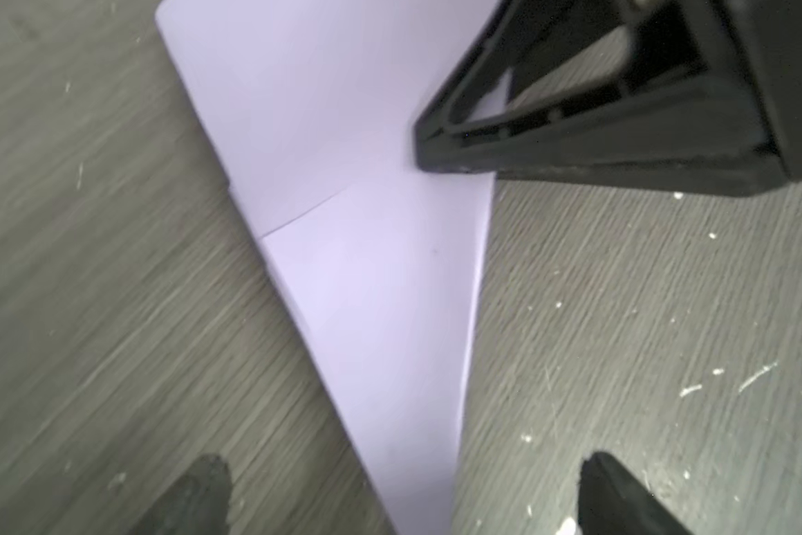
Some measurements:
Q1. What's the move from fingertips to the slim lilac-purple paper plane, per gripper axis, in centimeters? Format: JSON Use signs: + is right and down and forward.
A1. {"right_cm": -2.6, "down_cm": -6.9, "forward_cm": 11.1}

